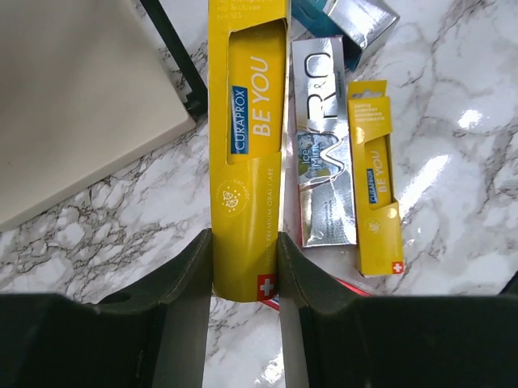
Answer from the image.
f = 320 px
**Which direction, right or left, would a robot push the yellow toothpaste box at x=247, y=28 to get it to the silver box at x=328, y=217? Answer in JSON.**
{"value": "right"}

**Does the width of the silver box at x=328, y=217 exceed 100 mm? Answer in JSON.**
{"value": false}

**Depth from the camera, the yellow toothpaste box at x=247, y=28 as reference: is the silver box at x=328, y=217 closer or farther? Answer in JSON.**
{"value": "farther"}

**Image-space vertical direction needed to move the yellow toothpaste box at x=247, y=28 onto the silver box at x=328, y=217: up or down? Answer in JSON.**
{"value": "down"}

